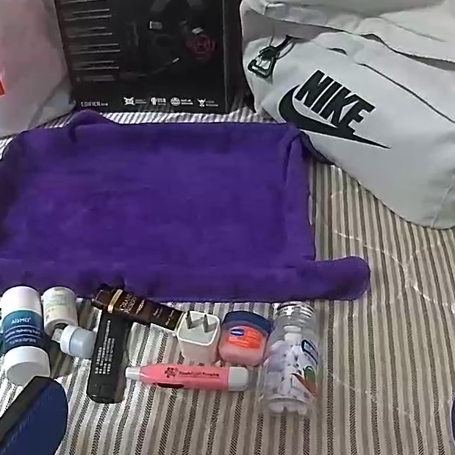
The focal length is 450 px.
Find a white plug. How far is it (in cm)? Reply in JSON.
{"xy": [198, 337], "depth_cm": 31.2}
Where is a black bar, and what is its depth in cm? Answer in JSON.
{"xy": [109, 361], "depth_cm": 31.4}
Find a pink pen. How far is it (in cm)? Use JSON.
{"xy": [187, 375], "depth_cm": 30.7}
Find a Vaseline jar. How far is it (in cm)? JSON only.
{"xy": [245, 337], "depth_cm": 32.2}
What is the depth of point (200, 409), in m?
0.303
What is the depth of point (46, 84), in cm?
51.4
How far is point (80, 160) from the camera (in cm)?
48.2
